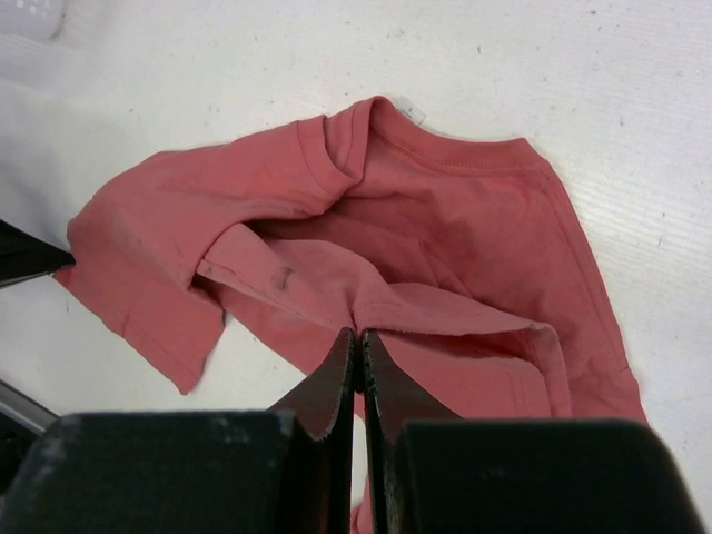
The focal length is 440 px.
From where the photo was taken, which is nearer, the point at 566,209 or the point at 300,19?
the point at 566,209

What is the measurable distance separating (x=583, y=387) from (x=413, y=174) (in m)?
0.188

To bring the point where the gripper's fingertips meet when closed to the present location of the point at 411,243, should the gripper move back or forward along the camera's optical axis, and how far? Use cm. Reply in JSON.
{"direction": "forward", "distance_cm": 17.1}

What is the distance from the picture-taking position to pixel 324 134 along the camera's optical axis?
0.325m

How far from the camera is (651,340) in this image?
0.282 m

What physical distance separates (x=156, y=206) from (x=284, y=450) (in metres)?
0.368

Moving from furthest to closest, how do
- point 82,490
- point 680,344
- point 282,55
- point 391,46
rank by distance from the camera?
point 282,55, point 391,46, point 680,344, point 82,490

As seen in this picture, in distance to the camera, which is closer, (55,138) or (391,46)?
(391,46)

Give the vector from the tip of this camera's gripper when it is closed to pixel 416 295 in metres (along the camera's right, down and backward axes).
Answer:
(0.038, -0.003, -0.162)

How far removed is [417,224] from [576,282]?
115mm

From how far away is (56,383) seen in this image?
45.6cm

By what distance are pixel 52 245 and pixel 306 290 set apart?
32.9 centimetres

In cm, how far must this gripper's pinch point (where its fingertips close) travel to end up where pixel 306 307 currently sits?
13.0

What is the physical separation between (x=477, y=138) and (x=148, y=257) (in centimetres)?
28.2

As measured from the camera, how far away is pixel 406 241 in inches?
12.67

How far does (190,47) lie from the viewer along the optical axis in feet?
1.237

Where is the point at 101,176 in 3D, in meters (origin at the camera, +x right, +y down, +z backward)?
(-0.253, -0.094, -0.417)

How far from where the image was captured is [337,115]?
0.327 metres

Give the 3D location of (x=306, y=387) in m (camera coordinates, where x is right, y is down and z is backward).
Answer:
(-0.012, 0.024, -0.093)

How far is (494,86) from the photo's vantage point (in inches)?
11.90

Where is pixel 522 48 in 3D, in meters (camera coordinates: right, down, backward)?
(0.107, -0.153, -0.295)

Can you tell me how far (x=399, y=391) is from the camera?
0.090m

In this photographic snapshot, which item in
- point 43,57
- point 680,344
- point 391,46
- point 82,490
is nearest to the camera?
point 82,490

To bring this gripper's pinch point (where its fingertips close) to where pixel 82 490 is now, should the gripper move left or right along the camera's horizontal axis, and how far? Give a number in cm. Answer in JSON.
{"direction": "left", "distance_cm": 1.9}

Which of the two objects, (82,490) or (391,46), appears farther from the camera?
(391,46)

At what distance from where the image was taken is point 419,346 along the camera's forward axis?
1.001 ft

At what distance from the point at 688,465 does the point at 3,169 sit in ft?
2.175
